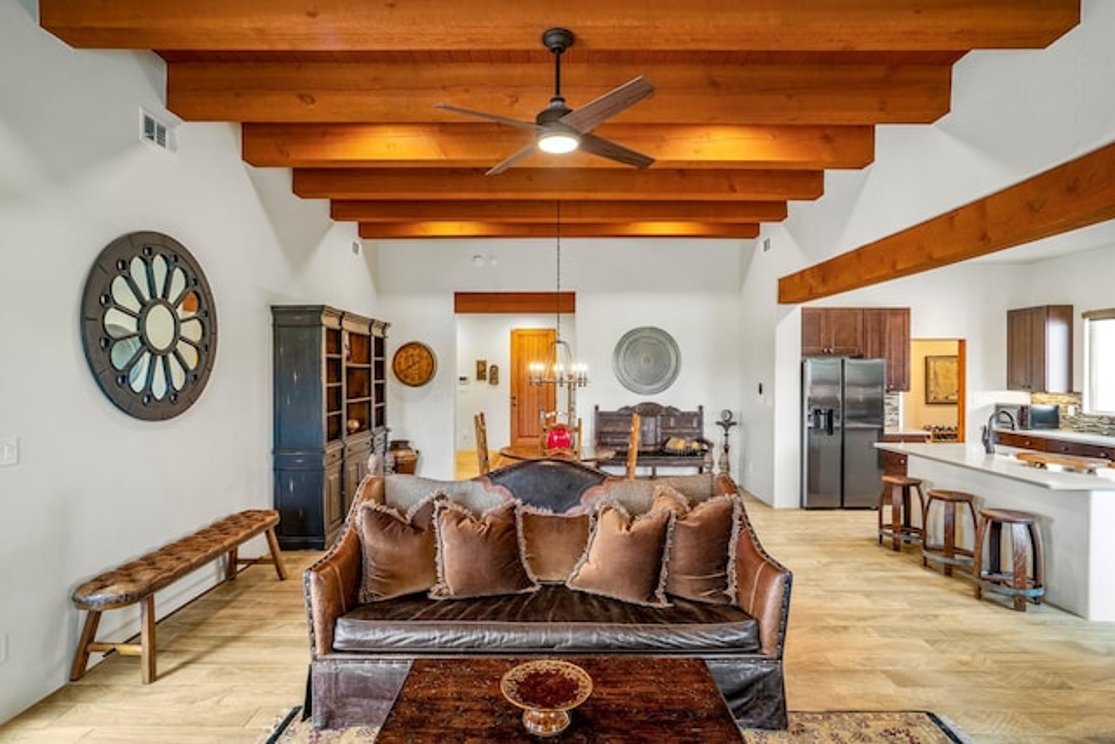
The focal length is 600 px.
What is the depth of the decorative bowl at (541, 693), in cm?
175.1
